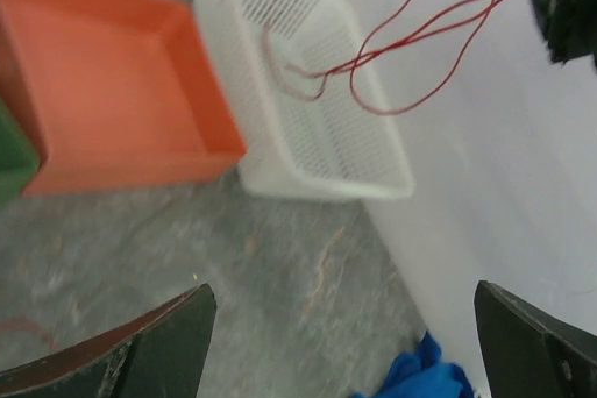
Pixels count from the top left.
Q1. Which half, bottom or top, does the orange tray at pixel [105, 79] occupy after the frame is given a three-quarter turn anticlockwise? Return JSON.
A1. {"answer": "top"}

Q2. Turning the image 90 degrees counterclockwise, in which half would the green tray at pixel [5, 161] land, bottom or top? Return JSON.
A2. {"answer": "bottom"}

